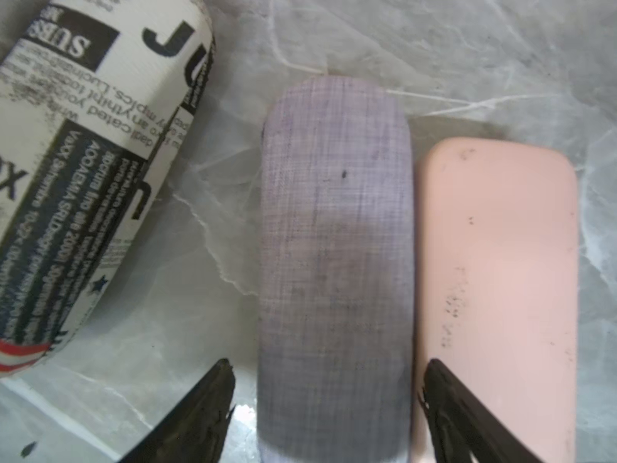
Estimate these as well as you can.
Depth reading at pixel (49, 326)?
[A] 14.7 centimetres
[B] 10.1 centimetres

B

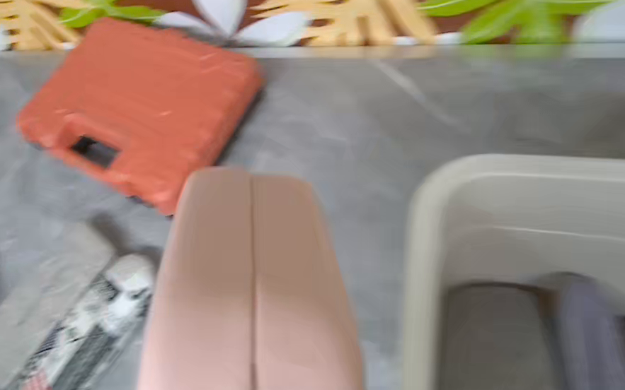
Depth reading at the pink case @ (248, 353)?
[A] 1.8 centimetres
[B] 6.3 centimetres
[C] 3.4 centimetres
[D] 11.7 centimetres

B

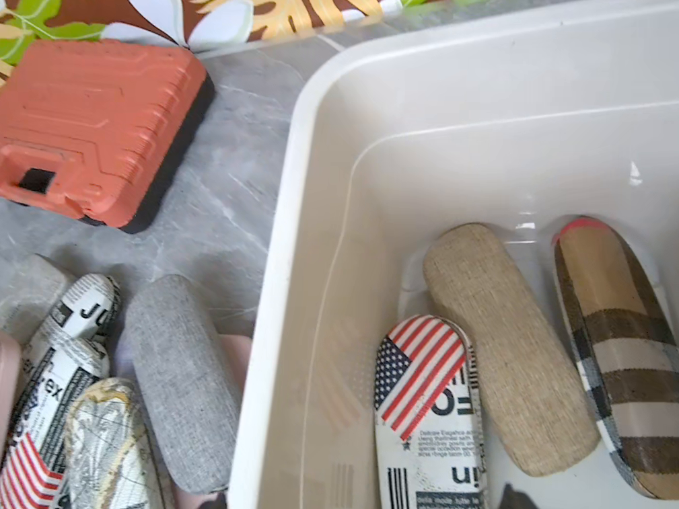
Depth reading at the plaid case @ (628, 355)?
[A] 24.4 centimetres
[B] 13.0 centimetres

A

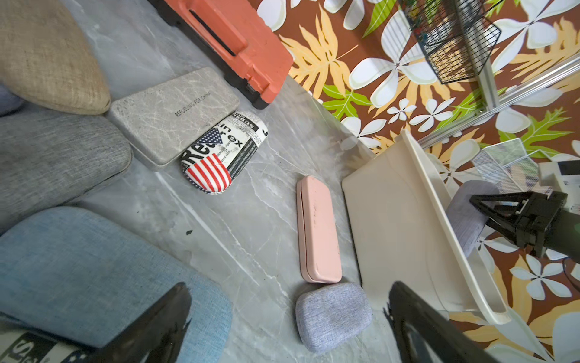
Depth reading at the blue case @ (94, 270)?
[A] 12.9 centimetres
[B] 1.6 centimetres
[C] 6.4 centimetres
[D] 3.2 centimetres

A

